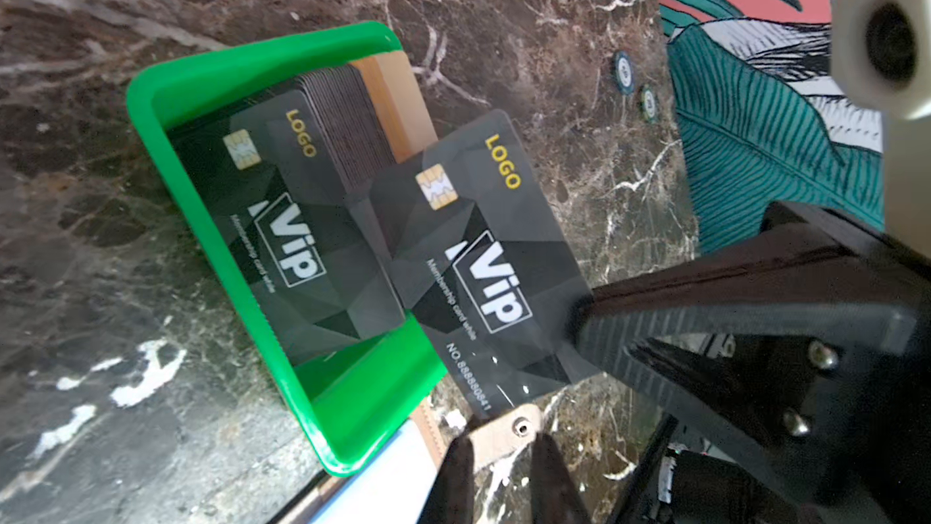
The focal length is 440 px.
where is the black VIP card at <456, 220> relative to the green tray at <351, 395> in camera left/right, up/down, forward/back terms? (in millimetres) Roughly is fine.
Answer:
47 millimetres right, 67 millimetres up and 50 millimetres back.
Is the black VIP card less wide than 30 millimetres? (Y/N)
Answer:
N.
